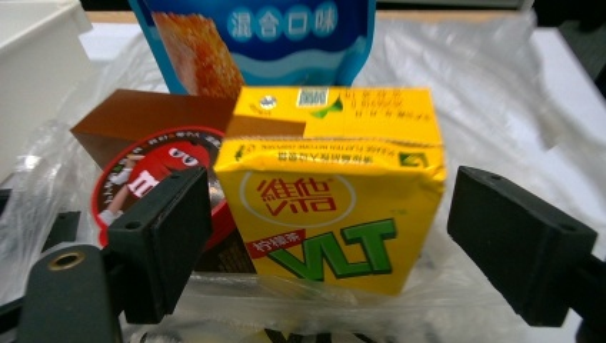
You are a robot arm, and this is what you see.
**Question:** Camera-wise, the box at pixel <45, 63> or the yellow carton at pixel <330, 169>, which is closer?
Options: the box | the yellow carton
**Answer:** the yellow carton

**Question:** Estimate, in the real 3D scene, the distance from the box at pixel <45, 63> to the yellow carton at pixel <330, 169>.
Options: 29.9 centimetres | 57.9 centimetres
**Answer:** 29.9 centimetres

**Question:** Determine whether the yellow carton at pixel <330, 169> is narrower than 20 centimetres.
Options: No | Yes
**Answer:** Yes

